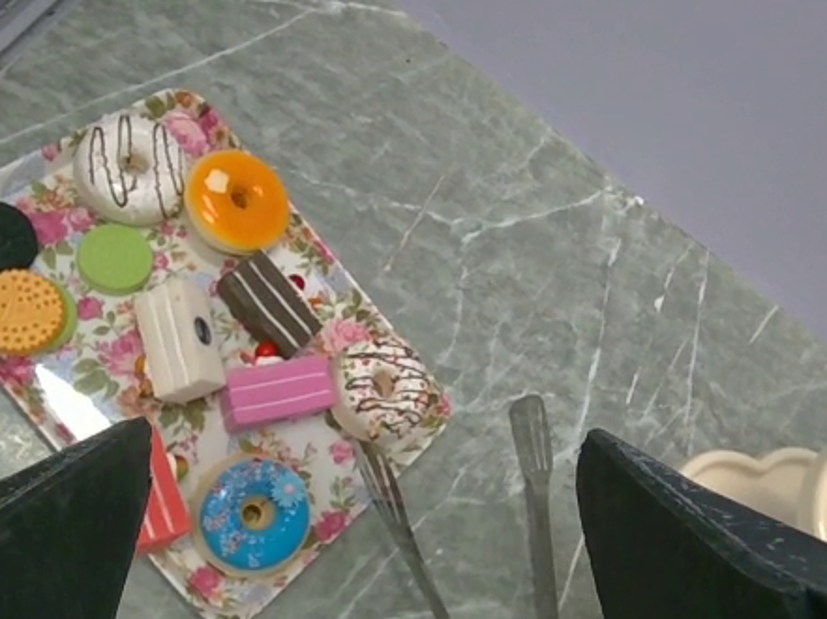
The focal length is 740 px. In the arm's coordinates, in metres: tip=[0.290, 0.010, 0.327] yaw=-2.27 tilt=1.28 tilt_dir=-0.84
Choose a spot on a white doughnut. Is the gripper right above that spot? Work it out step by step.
White doughnut: at (128, 162)
Spot straight below the gripper: (143, 559)
Gap right in the picture ≈ -0.044 m
Gap up in the picture ≈ 0.227 m
Picture right, in the arm's axes = (cos(yaw), sin(yaw)) = (cos(-2.27), sin(-2.27)) = (-0.644, -0.765)
Picture up, in the arm's axes = (-sin(yaw), cos(yaw)) = (0.765, -0.644)
Move = gap right × picture right + gap up × picture up = -0.044 × (-0.644, -0.765) + 0.227 × (0.765, -0.644) = (0.202, -0.113) m
New position = tip + move = (0.290, 0.010) + (0.202, -0.113) = (0.492, -0.103) m
Length of the move = √(0.202² + (-0.113)²) = 0.231 m
Lined up (within 0.02 m)? 0.231 ≥ 0.02, so no
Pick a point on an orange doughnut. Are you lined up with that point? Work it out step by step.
Orange doughnut: at (237, 203)
Spot straight below the gripper: (143, 559)
Gap right in the picture ≈ 0.027 m
Gap up in the picture ≈ 0.225 m
Picture right, in the arm's axes = (cos(yaw), sin(yaw)) = (cos(-2.27), sin(-2.27)) = (-0.644, -0.765)
Picture up, in the arm's axes = (-sin(yaw), cos(yaw)) = (0.765, -0.644)
Move = gap right × picture right + gap up × picture up = 0.027 × (-0.644, -0.765) + 0.225 × (0.765, -0.644) = (0.155, -0.166) m
New position = tip + move = (0.290, 0.010) + (0.155, -0.166) = (0.445, -0.156) m
Length of the move = √(0.155² + (-0.166)²) = 0.227 m
Lined up (within 0.02 m)? 0.227 ≥ 0.02, so no
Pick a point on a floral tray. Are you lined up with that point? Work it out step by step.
Floral tray: at (79, 387)
Spot straight below the gripper: (143, 559)
Gap right in the picture ≈ -0.048 m
Gap up in the picture ≈ 0.093 m
Picture right, in the arm's axes = (cos(yaw), sin(yaw)) = (cos(-2.27), sin(-2.27)) = (-0.644, -0.765)
Picture up, in the arm's axes = (-sin(yaw), cos(yaw)) = (0.765, -0.644)
Move = gap right × picture right + gap up × picture up = -0.048 × (-0.644, -0.765) + 0.093 × (0.765, -0.644) = (0.102, -0.023) m
New position = tip + move = (0.290, 0.010) + (0.102, -0.023) = (0.392, -0.013) m
Length of the move = √(0.102² + (-0.023)²) = 0.105 m
Lined up (within 0.02 m)? 0.105 ≥ 0.02, so no
